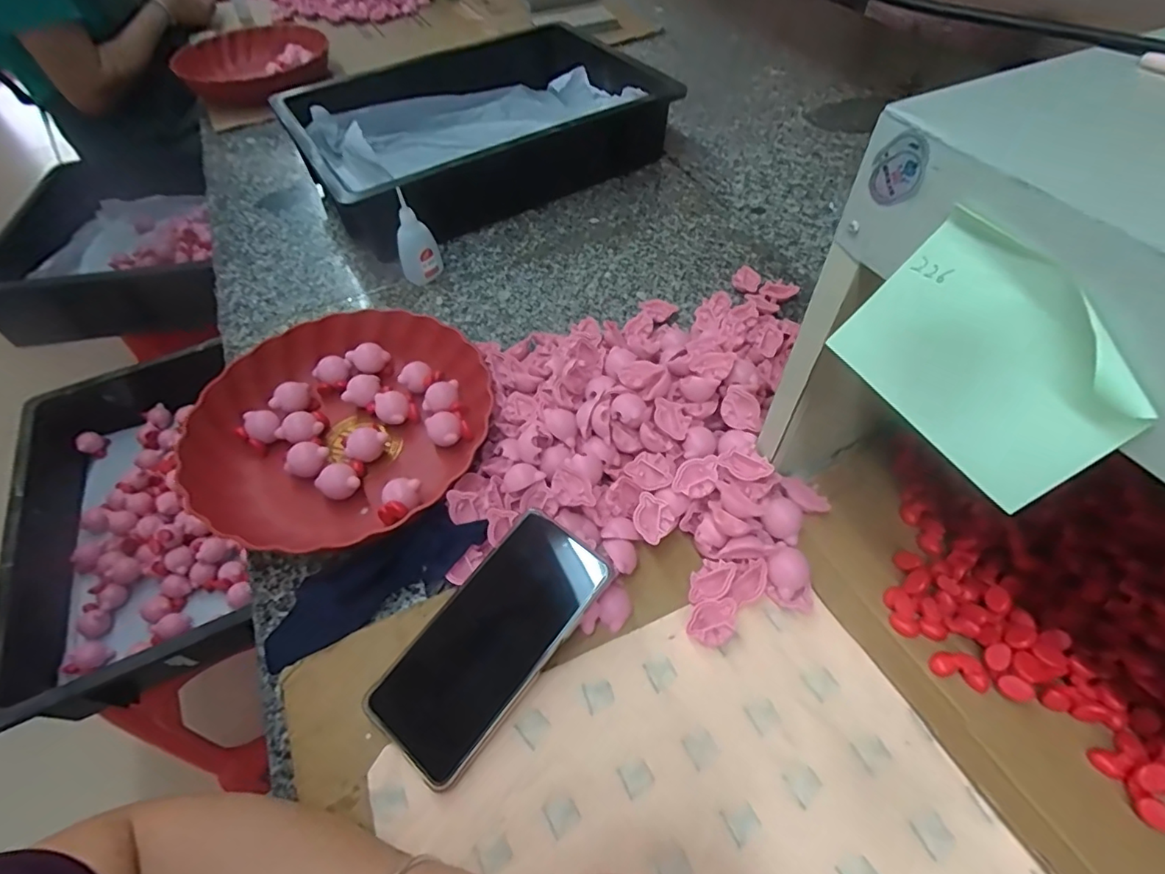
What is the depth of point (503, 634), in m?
0.353
